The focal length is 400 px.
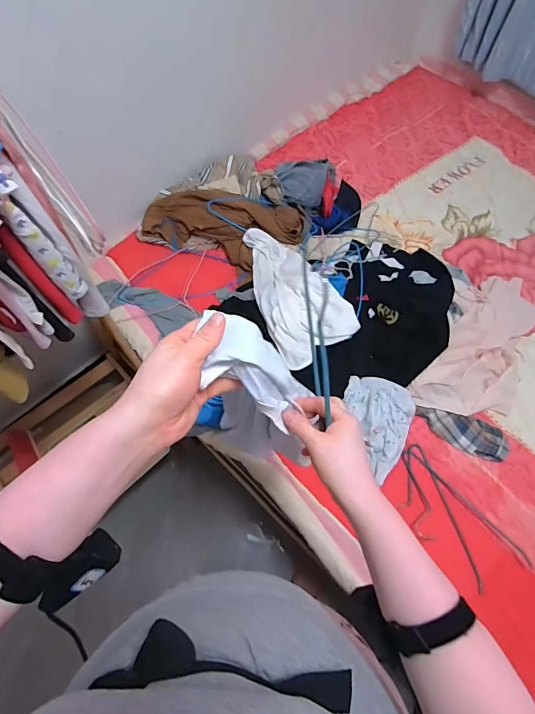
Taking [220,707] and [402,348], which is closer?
[220,707]

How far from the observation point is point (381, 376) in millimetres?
1078

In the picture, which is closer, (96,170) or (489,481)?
(489,481)

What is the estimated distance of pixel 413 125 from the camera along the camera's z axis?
153.0cm

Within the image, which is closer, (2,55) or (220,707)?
(220,707)

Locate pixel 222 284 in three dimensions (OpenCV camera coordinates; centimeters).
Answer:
(-13.7, -22.2, 120.6)

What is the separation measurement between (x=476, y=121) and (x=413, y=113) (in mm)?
256

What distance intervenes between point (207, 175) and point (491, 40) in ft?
3.831

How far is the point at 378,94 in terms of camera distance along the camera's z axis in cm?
158.1

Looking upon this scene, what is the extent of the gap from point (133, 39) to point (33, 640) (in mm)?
1765

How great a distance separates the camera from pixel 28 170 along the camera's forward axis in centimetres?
50.6

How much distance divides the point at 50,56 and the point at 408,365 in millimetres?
1175

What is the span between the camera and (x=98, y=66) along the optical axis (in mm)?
1039

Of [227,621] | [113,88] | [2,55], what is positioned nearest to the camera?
[227,621]

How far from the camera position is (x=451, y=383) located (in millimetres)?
1068

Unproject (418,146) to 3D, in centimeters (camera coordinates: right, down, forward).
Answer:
(58.3, -81.0, 149.2)

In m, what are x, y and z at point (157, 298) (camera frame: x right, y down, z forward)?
(-0.328, -0.176, 1.178)

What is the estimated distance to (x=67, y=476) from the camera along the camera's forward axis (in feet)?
1.003

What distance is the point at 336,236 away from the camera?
1307 millimetres

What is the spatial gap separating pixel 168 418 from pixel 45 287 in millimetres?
420

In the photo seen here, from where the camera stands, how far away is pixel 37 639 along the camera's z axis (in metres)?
1.246

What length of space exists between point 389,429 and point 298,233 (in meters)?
0.649

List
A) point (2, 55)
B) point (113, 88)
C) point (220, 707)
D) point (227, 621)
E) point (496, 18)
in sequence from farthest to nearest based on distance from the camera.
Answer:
point (496, 18)
point (113, 88)
point (2, 55)
point (227, 621)
point (220, 707)
